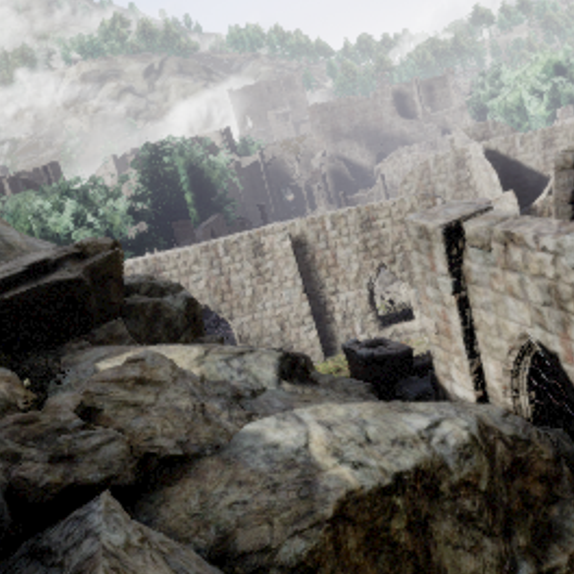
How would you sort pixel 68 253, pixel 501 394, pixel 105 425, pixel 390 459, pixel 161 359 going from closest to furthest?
pixel 390 459 → pixel 105 425 → pixel 161 359 → pixel 501 394 → pixel 68 253

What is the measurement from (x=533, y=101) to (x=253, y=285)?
164 ft

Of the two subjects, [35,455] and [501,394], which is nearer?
[35,455]

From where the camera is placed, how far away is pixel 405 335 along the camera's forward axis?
3186 cm

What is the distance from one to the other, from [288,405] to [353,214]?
22.2 m

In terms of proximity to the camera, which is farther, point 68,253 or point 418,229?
point 68,253

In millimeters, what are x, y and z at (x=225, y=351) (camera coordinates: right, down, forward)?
(-918, 927, 11254)

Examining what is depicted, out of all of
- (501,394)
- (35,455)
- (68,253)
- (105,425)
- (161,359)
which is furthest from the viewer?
(68,253)

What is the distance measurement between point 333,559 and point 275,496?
0.83 meters

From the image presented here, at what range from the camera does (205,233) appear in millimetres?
51113

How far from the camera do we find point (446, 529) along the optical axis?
23.1ft

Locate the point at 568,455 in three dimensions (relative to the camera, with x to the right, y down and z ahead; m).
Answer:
(3.67, 2.14, 9.13)

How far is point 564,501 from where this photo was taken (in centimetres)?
811

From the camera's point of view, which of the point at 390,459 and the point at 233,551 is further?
the point at 390,459

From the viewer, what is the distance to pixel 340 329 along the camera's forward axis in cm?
3225

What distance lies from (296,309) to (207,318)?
12951mm

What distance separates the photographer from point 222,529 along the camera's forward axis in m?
6.65

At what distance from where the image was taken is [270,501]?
672 cm

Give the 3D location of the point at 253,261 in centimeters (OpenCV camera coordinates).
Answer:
(-142, -128, 3191)

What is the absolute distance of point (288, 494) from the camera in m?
6.74

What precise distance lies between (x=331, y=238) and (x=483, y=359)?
18.1m

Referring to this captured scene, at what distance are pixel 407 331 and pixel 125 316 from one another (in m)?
18.1

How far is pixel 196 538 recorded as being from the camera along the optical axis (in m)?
6.63
